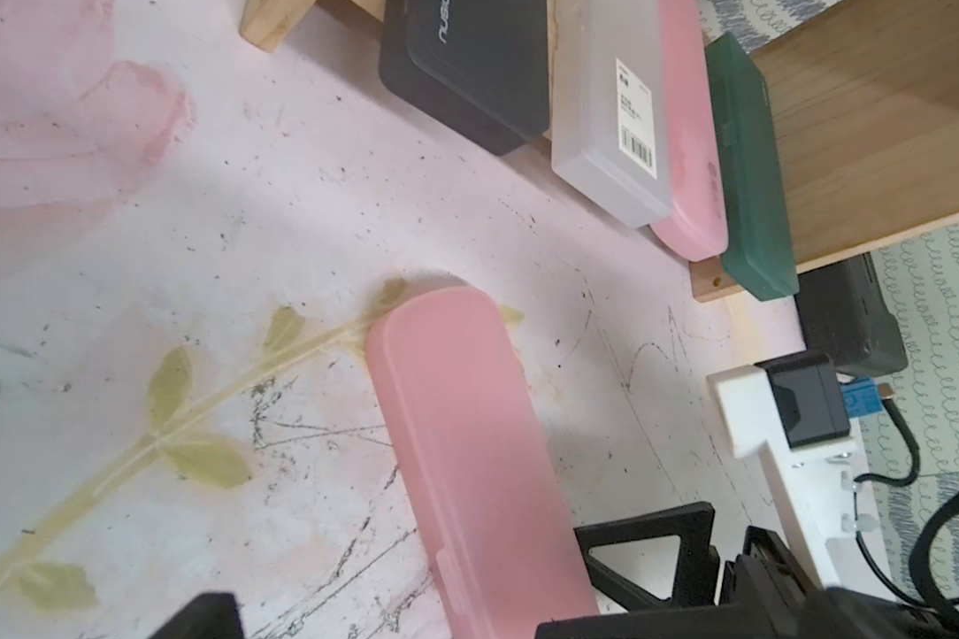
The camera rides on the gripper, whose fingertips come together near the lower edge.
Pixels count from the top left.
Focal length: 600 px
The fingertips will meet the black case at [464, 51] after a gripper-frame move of 0.02 m to the left, 0.06 m up and 0.17 m forward.
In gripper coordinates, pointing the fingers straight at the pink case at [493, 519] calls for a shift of 0.01 m to the left and 0.12 m down.
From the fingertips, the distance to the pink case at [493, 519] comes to 0.17 m.
